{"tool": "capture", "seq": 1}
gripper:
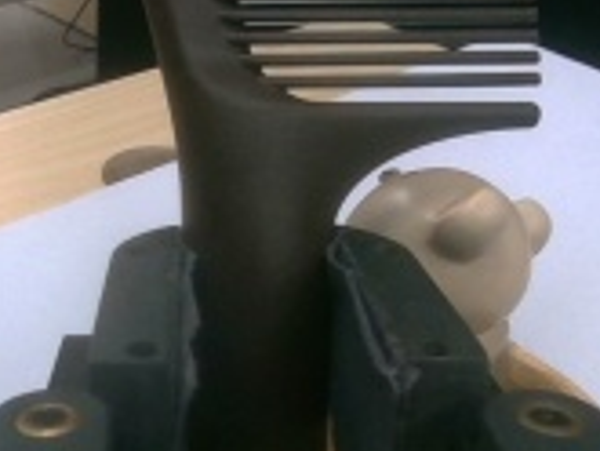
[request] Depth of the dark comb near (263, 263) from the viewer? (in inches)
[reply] 3.6
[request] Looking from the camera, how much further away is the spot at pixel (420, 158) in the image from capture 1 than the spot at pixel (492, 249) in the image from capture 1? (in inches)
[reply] 9.2
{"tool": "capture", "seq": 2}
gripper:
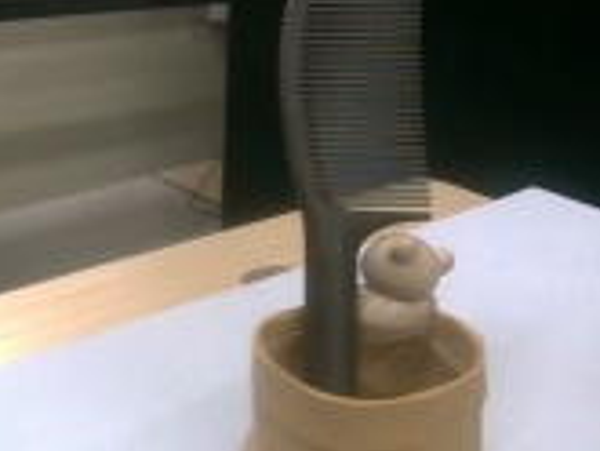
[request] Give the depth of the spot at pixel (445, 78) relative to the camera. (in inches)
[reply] 52.3
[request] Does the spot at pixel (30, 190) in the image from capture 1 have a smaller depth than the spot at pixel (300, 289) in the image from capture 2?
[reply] Yes
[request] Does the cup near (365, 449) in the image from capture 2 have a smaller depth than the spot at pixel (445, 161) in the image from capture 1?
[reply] Yes
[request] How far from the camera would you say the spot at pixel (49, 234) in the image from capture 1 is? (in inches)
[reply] 9.9
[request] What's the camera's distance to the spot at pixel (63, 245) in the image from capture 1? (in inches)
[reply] 9.7
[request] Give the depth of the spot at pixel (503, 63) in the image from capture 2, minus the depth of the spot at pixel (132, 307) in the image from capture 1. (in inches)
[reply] 44.6
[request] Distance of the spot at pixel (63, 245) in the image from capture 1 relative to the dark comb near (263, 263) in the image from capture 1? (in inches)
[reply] 6.8
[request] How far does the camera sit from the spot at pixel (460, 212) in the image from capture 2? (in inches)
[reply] 23.2
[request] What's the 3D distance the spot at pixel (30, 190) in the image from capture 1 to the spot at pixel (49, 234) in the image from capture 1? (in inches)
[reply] 2.5
